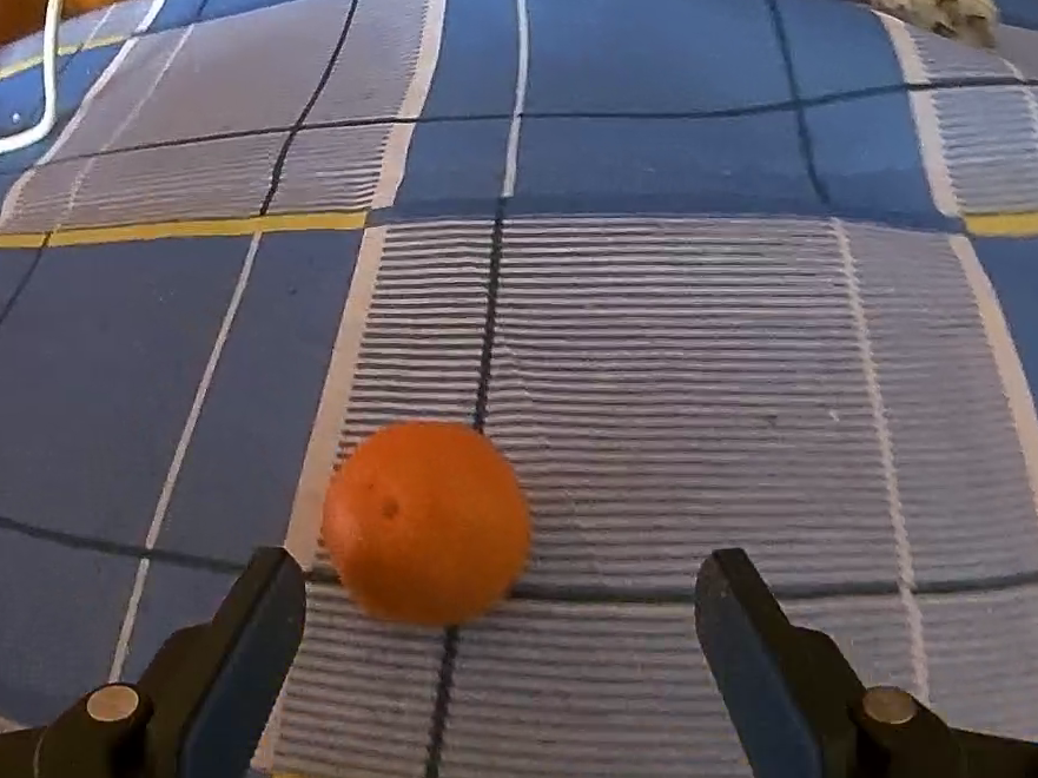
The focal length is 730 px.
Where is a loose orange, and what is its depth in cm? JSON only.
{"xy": [424, 521], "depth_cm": 12.0}
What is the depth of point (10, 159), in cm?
27.6
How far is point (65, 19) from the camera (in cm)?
39.1
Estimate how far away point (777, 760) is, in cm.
7.2
